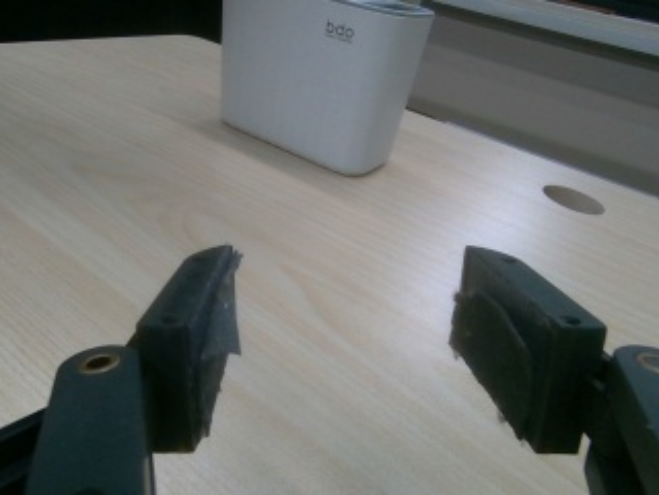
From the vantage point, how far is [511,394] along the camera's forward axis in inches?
3.26

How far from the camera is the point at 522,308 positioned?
3.19 inches

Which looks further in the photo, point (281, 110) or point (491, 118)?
point (491, 118)

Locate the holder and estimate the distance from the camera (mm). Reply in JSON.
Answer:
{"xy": [324, 77], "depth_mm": 300}

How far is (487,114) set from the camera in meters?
1.546

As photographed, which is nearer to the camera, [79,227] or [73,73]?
[79,227]

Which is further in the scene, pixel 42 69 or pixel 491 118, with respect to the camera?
pixel 491 118

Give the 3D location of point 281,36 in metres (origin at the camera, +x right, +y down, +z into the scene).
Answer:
(-0.033, -0.144, 0.304)

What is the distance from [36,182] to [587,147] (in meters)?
1.573

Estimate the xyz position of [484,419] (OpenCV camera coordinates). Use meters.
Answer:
(0.061, 0.067, 0.178)

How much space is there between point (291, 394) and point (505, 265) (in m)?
0.105

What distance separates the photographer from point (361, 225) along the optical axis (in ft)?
0.915

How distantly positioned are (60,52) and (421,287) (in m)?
0.429

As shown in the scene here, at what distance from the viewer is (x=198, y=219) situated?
249mm

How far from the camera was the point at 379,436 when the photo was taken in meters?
0.163

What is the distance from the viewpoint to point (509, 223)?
12.62 inches

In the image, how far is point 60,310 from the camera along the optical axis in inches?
6.97

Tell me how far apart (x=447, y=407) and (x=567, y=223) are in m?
0.221
